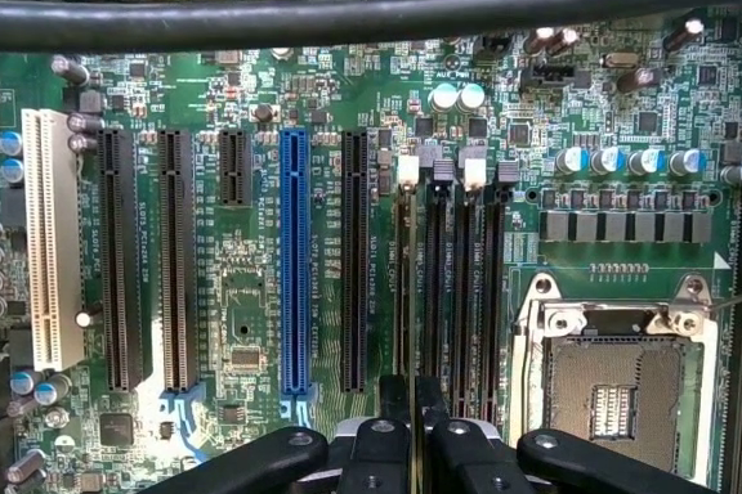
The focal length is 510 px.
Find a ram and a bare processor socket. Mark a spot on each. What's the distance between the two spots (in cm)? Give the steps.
Ram: pixel (403, 281), depth ≈ 18.1 cm
Bare processor socket: pixel (616, 387), depth ≈ 18.6 cm
Difference in the image plane ≈ 8.9 cm
Depth difference = 18.6 - 18.1 = 0.5 cm
Total distance = √(difference in the image plane² + depth difference²) = √(8.9² + 0.5²) = 8.9 cm
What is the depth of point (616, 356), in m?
0.185
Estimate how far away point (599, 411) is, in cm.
18.7
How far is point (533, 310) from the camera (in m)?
0.182
